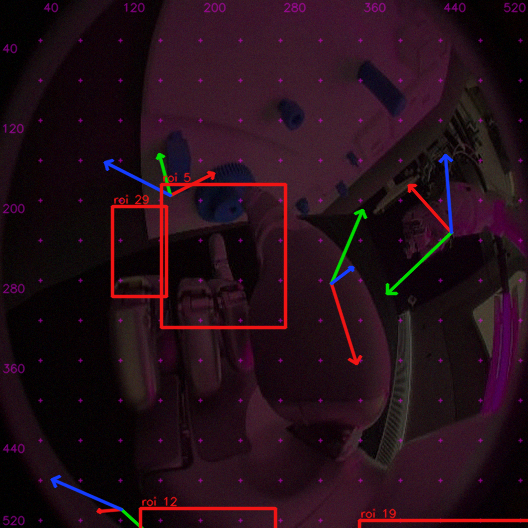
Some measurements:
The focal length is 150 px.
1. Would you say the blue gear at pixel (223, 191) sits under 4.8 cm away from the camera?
Nope
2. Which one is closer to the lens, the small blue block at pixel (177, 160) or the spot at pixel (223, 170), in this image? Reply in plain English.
Looking at the small blue block at pixel (177, 160) and the spot at pixel (223, 170), what sits nearer the lens is the small blue block at pixel (177, 160).
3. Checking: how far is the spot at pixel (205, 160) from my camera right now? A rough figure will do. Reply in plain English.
The depth of the spot at pixel (205, 160) is 10 cm.
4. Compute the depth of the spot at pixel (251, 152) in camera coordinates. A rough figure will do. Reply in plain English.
Seen from the camera, the spot at pixel (251, 152) lies at a depth of 11 cm.
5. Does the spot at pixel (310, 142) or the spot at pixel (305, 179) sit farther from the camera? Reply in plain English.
In this photo, of the spot at pixel (310, 142) and the spot at pixel (305, 179), the more distant one is the spot at pixel (305, 179).
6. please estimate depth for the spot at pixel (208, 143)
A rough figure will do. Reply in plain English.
The camera is separated from the spot at pixel (208, 143) by 9 cm.
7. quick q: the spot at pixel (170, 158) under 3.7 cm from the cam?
Nope
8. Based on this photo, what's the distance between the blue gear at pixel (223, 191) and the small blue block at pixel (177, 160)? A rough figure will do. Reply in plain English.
In the real scene, the blue gear at pixel (223, 191) and the small blue block at pixel (177, 160) are separated by 6 cm, point to point.
